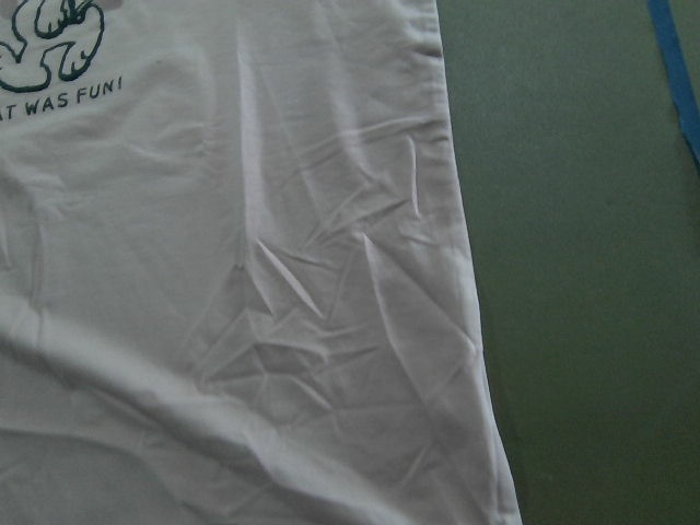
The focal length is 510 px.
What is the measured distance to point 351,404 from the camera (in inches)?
9.05

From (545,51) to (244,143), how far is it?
16.4 cm

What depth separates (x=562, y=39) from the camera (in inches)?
10.16

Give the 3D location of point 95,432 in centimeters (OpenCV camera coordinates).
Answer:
(-12.6, 8.4, 24.8)

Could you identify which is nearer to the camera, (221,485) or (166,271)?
(221,485)

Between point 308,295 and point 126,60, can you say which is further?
point 126,60

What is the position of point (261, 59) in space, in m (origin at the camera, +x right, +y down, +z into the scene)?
(-0.051, -0.115, 0.288)

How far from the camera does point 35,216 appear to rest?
0.288 m

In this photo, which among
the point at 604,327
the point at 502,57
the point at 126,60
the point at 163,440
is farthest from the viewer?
the point at 126,60

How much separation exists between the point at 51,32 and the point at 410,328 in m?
0.297

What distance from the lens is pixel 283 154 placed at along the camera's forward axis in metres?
0.270

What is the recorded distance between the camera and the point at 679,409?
0.206 m

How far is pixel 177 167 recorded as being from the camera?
0.280 m

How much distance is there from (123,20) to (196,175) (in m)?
0.126

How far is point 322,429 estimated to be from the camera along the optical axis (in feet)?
0.753

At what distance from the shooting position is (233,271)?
0.845 feet

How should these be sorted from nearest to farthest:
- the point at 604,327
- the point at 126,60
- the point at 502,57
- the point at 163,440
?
1. the point at 604,327
2. the point at 163,440
3. the point at 502,57
4. the point at 126,60

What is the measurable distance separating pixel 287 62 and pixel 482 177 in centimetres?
12.8

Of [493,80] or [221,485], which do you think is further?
[493,80]

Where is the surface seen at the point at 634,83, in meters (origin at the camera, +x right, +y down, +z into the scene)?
(0.138, -0.086, 0.245)

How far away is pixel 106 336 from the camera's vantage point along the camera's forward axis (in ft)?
0.853

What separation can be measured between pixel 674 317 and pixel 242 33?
26.8 centimetres

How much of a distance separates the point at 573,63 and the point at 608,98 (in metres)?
0.025
